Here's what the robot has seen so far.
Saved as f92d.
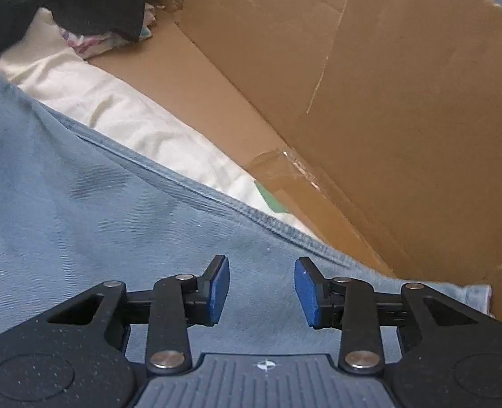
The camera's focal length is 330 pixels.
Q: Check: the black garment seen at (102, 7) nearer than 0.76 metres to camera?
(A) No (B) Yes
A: (B)
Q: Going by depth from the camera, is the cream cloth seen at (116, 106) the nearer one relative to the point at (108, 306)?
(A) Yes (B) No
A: (B)
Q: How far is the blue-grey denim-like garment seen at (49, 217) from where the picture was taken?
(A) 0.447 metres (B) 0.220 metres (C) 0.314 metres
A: (B)
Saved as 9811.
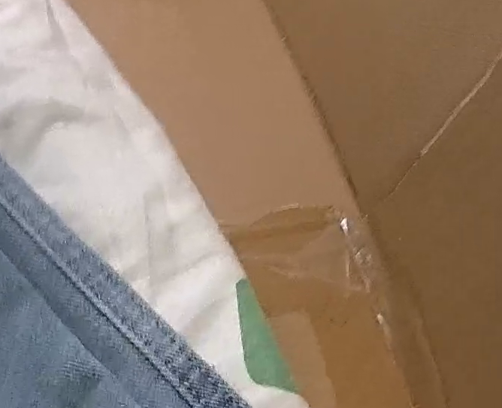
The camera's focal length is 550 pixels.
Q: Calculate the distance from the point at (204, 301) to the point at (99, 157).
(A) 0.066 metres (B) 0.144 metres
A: (A)
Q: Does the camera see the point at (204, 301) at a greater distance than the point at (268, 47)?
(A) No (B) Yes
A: (A)
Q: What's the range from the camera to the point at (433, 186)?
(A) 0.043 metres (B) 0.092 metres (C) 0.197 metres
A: (C)
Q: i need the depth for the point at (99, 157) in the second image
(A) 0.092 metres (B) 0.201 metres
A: (B)
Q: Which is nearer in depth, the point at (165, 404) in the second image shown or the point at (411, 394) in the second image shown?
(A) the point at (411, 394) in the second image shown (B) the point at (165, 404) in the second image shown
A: (B)
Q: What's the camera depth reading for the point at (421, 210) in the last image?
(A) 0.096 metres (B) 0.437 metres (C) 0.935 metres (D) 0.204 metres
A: (D)
